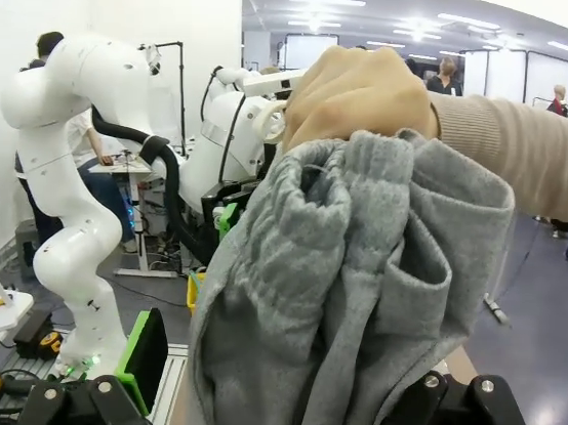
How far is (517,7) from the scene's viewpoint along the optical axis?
3.30 m

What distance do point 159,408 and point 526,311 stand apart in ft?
7.88

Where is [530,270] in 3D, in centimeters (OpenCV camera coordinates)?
(205.6, 47.7, 261.3)

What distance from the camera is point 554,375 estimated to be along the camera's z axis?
1.55 m

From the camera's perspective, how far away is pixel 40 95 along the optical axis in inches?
21.43

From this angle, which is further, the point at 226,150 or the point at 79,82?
the point at 79,82

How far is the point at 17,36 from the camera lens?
7.933ft

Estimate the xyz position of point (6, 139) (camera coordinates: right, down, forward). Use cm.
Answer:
(-236.4, -63.4, 252.8)

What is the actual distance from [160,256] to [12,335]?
6.315 feet

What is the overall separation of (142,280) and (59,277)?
2063 mm

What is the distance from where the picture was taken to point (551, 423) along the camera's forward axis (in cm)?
126.0

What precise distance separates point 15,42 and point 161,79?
158.2 centimetres

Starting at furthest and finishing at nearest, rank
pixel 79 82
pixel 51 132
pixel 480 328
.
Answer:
pixel 480 328, pixel 51 132, pixel 79 82

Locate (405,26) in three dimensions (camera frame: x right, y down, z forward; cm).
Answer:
(199.4, -303.9, 535.5)

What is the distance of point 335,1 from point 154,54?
3.26 metres

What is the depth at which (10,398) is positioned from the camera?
2.079 feet

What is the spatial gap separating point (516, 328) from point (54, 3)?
478.2 centimetres

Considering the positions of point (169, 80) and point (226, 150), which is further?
point (169, 80)

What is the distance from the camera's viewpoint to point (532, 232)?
3.31 meters

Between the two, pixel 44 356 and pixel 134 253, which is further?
pixel 134 253

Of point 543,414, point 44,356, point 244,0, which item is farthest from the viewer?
point 244,0

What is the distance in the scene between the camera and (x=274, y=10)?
17.175 ft

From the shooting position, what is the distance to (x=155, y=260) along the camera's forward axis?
2.69m
